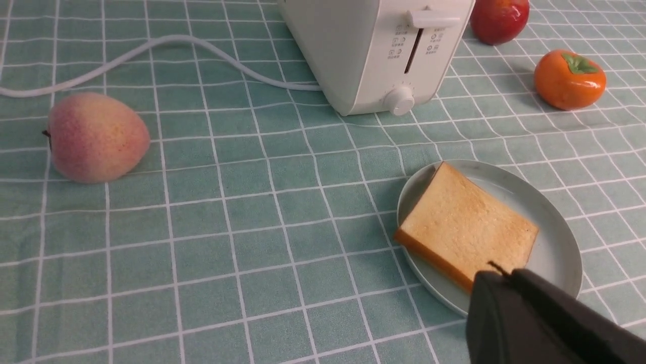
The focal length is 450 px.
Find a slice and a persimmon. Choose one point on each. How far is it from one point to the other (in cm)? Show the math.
Slice: pixel (463, 230), depth ~ 38.7 cm
Persimmon: pixel (568, 76), depth ~ 56.7 cm
Offset across the image ~ 25.3 cm
Depth offset = 56.7 - 38.7 = 18.0 cm
Total distance = sqrt(offset across the image**2 + depth offset**2) = sqrt(25.3**2 + 18.0**2) = 31.0 cm
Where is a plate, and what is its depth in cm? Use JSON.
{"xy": [555, 257], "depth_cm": 42.0}
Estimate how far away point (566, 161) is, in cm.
53.9
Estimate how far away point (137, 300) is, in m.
0.340
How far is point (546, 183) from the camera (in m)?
0.504
